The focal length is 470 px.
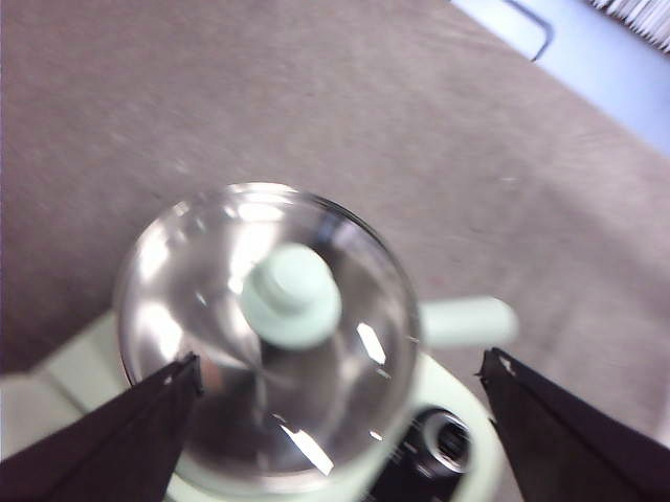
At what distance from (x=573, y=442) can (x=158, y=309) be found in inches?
7.67

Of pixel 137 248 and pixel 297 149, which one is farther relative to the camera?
pixel 297 149

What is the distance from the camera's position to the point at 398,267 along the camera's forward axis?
281mm

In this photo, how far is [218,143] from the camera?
0.477m

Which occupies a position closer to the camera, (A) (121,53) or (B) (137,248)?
(B) (137,248)

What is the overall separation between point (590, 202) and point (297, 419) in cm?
52.8

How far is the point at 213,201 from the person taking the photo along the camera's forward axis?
26.4cm

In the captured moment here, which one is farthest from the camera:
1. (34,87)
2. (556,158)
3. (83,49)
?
(556,158)

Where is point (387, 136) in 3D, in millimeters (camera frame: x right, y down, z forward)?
(53, -135, 557)

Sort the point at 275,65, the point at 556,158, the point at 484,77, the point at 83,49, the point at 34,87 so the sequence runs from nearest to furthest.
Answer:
1. the point at 34,87
2. the point at 83,49
3. the point at 275,65
4. the point at 556,158
5. the point at 484,77

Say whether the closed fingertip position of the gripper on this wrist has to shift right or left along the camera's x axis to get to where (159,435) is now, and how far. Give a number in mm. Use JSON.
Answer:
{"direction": "left", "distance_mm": 39}

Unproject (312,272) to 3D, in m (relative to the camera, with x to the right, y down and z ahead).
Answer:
(-0.014, 0.010, 0.219)

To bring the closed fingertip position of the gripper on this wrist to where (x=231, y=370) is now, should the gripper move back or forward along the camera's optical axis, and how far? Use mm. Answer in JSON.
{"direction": "forward", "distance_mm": 98}

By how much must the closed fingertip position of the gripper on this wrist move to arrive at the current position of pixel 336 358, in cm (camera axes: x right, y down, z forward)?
(-0.4, 2.4, 11.5)

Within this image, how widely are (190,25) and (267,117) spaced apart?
158mm

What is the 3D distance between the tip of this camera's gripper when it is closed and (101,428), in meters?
0.058

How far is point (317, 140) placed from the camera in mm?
521

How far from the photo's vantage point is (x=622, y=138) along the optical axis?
0.703m

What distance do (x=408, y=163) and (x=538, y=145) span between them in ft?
0.683

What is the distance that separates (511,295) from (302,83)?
0.337m

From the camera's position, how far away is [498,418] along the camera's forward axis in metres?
0.111

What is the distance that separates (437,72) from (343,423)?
553mm

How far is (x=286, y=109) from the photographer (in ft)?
1.741

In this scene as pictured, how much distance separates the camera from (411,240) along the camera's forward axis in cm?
48.8

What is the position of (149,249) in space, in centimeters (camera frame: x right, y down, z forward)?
(-9.7, -0.1, 24.0)

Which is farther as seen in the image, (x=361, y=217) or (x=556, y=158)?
(x=556, y=158)

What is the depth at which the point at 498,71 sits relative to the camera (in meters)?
0.702
